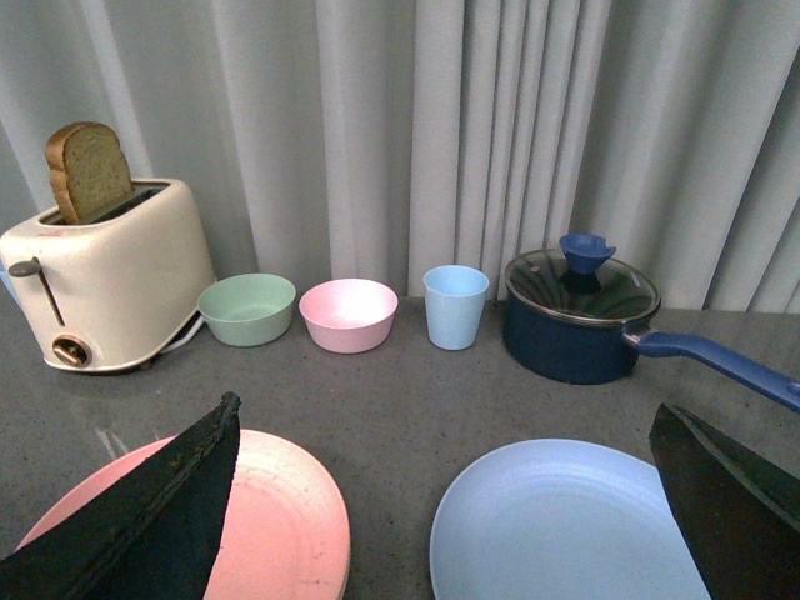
Q1. gripper right or left of the pink plate at (284, 549)?
A1. Right.

Q2. Which side of the image would the pot at (581, 306) move toward on its way to the pink plate at (284, 549), the left or the right?
A2. Left.

Q3. Vertically in the image, from the pink plate at (284, 549) to the pot at (581, 306): up or down?
A3. Up.

